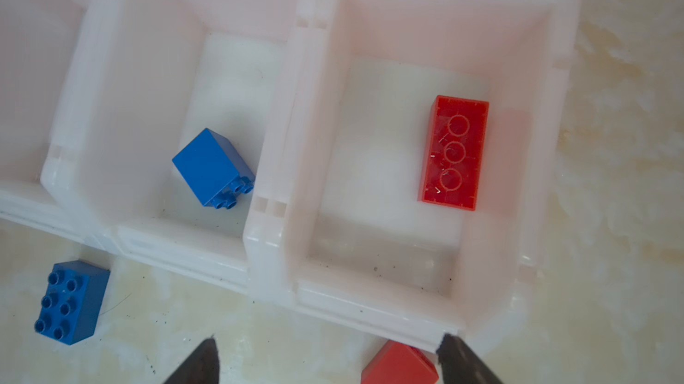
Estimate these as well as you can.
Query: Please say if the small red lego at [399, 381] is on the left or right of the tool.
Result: right
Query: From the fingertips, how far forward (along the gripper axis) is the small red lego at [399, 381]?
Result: 5.7 cm
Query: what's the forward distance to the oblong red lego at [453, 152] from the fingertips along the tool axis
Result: 11.6 cm
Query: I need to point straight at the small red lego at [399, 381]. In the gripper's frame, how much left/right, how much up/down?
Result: right 4.6 cm, down 10.6 cm
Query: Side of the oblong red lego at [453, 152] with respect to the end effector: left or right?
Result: right
